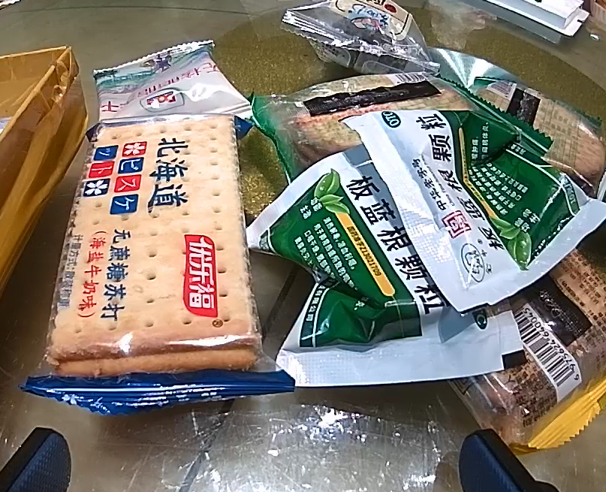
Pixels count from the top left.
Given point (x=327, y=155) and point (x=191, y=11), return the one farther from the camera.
Between point (x=327, y=155) and point (x=191, y=11), the more distant from the lens is point (x=191, y=11).
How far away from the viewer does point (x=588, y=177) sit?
Along the camera's viewing axis, point (x=588, y=177) is 16.3 cm out.
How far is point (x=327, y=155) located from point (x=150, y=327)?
Straight-line distance, point (x=327, y=155) to point (x=150, y=327): 8.2 cm.
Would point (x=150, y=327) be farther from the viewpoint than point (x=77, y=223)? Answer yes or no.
No.
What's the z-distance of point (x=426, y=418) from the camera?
Seen from the camera, point (x=426, y=418) lies at a depth of 13.2 cm.
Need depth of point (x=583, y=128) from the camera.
The distance from the camera to point (x=583, y=128) comes out to 18.1 cm.
